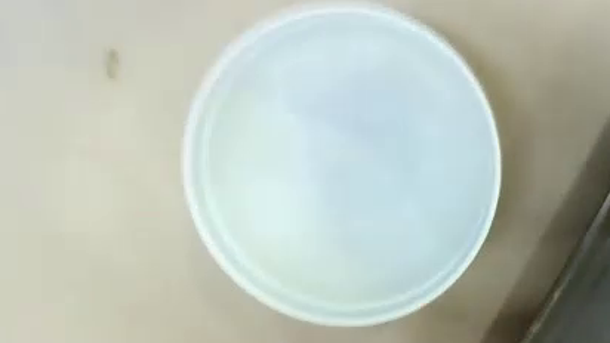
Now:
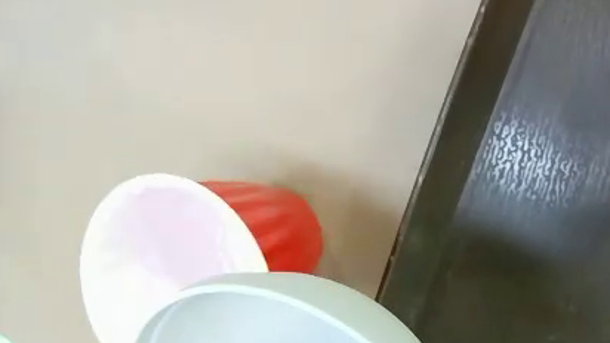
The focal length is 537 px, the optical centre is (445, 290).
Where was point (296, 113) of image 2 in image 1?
[312, 319]
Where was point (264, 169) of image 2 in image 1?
out of view
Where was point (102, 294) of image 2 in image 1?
out of view
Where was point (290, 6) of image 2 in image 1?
[306, 192]
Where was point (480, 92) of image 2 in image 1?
out of view
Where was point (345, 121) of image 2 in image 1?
[370, 340]
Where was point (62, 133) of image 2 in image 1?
[14, 256]
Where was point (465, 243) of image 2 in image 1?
out of view
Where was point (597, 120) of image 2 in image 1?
out of view
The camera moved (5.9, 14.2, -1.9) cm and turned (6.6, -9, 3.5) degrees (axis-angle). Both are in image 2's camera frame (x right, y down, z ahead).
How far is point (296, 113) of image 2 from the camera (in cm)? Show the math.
In image 1: (312, 319)
Lens distortion: too large to triangulate
Depth: about 27.3 cm
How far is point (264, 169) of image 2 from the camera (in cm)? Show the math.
In image 1: out of view, so can't triangulate
Depth: about 28.5 cm
